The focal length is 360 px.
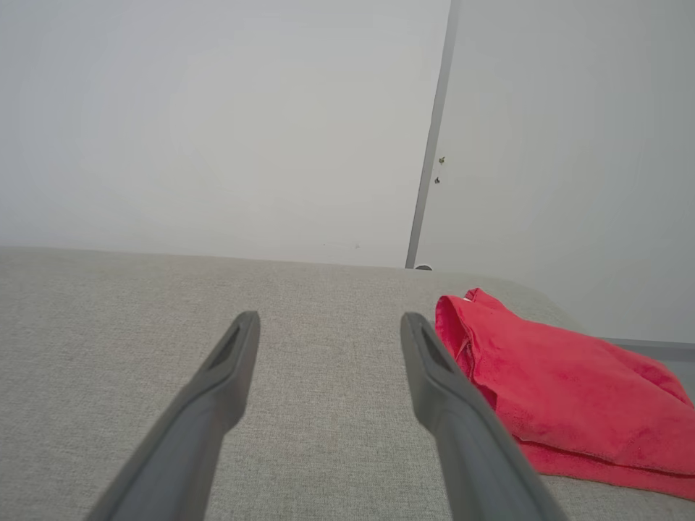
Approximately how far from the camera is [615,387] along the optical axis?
0.858 ft

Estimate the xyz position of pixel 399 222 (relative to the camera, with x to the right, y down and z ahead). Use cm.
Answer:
(9.8, -7.1, 69.0)

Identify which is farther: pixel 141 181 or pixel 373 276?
pixel 141 181

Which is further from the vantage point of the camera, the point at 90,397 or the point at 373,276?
the point at 373,276

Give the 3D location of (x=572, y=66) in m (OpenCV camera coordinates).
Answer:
(0.388, -0.335, 0.653)

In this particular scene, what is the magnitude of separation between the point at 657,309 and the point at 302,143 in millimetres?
899

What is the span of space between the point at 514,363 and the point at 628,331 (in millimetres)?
842

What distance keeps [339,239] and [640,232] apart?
63.9 cm

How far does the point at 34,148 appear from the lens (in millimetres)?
603

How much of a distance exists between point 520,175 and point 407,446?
2.106ft

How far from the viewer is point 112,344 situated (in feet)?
0.918

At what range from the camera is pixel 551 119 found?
687mm

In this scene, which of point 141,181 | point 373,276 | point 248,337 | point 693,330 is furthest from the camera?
point 693,330

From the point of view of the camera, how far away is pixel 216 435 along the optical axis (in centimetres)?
7.0

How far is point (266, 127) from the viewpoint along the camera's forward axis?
61.6 centimetres

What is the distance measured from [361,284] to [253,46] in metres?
0.419

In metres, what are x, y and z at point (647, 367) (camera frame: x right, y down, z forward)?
(0.251, 0.089, 0.299)

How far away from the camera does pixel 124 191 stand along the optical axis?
64.2 cm

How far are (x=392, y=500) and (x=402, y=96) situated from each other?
58.3 centimetres

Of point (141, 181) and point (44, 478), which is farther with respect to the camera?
point (141, 181)

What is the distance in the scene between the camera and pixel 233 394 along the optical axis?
7.7cm

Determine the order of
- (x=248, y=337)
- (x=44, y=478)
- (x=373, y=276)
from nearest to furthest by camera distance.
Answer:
(x=248, y=337) < (x=44, y=478) < (x=373, y=276)

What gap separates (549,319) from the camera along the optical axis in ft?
1.390
